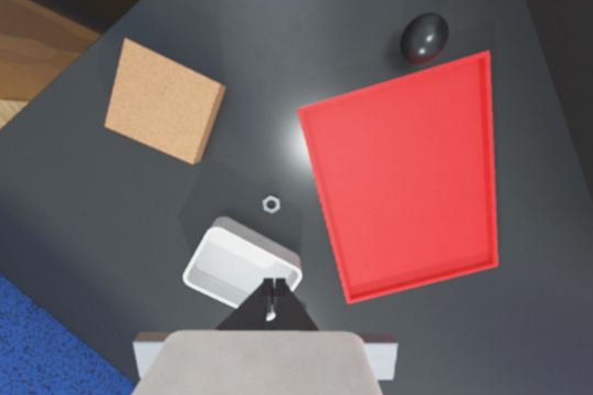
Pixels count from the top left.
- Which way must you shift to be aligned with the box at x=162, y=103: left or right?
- left
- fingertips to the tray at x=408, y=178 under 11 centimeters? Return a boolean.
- false
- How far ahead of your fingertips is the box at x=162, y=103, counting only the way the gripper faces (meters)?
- 0.150 meters
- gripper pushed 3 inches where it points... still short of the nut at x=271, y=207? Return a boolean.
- true
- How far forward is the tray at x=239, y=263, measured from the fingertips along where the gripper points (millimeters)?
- 184 millimeters
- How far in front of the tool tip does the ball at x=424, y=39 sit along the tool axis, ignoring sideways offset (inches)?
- 5.6 inches
